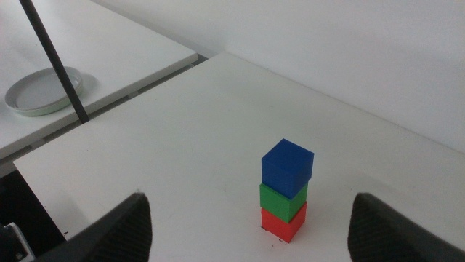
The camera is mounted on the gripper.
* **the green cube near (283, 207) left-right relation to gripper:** Right
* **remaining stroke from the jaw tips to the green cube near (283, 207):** 29.0 cm
